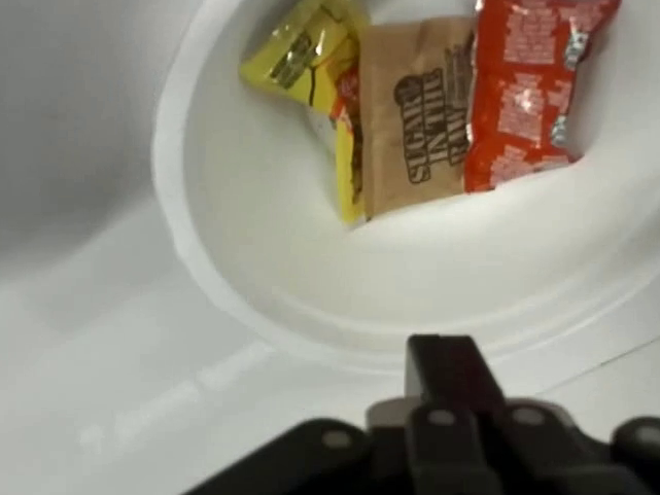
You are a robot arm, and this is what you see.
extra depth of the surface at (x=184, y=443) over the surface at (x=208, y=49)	6in
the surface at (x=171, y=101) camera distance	7in
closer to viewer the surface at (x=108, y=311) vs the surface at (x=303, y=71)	the surface at (x=303, y=71)
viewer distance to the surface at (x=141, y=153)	9in
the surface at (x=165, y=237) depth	10in
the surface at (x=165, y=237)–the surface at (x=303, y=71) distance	3in
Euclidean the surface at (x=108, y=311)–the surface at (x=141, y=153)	3in
